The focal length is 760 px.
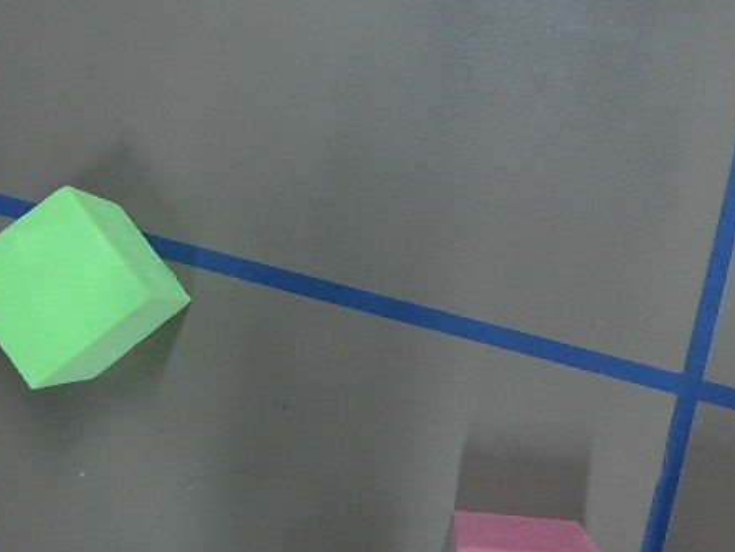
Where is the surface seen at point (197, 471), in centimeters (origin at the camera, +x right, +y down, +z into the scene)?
(-8.1, 9.4, 37.7)

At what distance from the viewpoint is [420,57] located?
0.379 m

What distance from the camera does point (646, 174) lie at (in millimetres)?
366

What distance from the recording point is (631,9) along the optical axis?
371 millimetres

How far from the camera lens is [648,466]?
14.11 inches

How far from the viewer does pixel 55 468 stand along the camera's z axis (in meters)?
0.382

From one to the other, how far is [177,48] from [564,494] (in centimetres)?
29.1

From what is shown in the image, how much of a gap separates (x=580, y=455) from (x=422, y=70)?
0.204 m

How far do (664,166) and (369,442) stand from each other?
0.198 m

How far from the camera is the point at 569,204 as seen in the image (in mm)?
368

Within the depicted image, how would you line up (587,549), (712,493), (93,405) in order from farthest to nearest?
1. (93,405)
2. (712,493)
3. (587,549)

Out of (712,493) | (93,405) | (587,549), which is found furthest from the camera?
(93,405)

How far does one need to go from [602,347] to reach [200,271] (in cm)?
20.0

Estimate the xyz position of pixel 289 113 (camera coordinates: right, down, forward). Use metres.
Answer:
(-0.039, -0.081, 0.383)

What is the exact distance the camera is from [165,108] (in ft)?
1.273

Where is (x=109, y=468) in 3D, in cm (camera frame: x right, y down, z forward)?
(-12.3, 9.2, 38.0)

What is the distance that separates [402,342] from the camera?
14.63 inches

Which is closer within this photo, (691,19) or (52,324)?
(52,324)

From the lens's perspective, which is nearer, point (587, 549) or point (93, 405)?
point (587, 549)

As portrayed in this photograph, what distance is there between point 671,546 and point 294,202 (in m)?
0.245

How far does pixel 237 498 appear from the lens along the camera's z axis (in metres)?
0.374

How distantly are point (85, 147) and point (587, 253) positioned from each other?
0.255m
